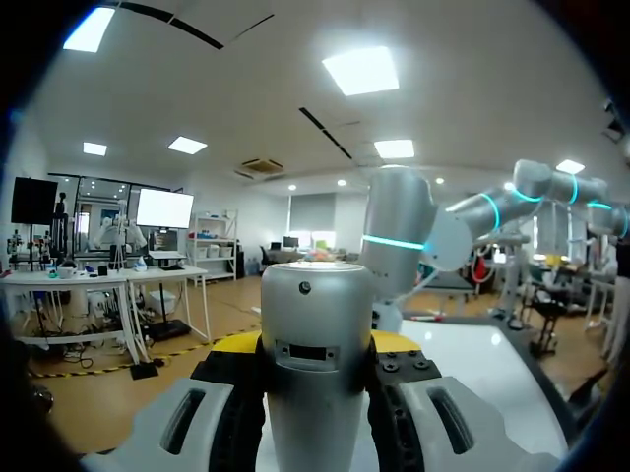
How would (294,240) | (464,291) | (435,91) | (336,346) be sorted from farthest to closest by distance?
(294,240)
(435,91)
(464,291)
(336,346)

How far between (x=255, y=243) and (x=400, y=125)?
15.207ft

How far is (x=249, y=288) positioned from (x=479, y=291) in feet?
16.836

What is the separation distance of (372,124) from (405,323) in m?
2.599

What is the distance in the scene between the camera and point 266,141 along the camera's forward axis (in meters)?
2.978

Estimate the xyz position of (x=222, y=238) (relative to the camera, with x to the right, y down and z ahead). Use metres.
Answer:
(-2.290, -0.118, 4.558)

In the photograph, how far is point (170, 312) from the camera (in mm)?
2137

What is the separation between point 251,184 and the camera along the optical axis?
5.219 m

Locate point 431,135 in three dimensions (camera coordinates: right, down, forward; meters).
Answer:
(1.616, -1.571, 2.413)

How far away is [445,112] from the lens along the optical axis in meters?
1.806

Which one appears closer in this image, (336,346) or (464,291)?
(336,346)

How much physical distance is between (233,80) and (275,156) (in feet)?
7.033

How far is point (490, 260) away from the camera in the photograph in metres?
3.441

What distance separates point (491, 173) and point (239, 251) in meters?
6.158

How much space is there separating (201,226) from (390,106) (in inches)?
174.33

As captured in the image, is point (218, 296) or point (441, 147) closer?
point (441, 147)

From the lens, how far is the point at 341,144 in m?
3.081

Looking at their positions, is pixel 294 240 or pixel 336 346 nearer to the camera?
pixel 336 346

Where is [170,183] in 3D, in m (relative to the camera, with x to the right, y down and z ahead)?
(-3.887, -1.568, 4.258)

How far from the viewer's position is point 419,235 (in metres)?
0.279

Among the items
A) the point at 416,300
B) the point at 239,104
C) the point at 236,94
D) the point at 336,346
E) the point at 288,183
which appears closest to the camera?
the point at 336,346

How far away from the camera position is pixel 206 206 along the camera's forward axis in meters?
4.354

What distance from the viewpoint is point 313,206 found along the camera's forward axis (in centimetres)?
566.5
